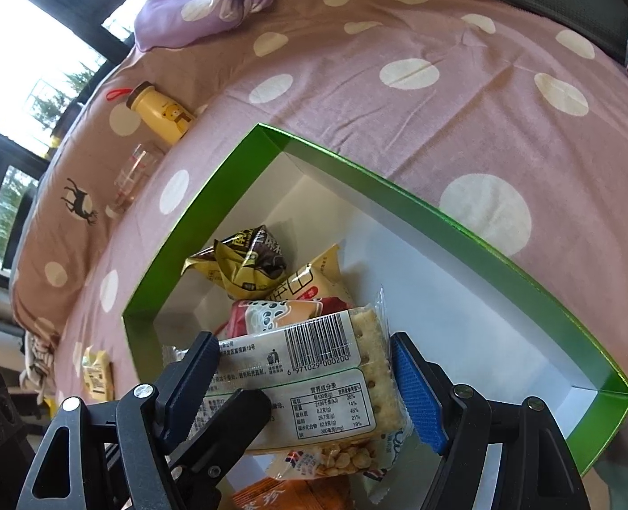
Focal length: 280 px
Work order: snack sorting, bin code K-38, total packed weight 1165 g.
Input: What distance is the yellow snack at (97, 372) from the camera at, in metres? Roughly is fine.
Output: 0.28 meters
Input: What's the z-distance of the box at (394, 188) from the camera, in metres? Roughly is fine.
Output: 0.11 meters
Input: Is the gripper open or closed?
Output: The gripper is open, with its jaws on either side of a cracker packet.
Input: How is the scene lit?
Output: Daylight from the windows
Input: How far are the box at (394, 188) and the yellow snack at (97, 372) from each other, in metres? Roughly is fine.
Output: 0.43 meters
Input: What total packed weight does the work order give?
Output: The work order gives a total packed weight of 1165 g.
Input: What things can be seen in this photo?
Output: There is a green-edged box of packaged snacks, a polka-dot sheet, a yellow bottle, a clear container, a snack packet outside the box, windows and a black gripper.
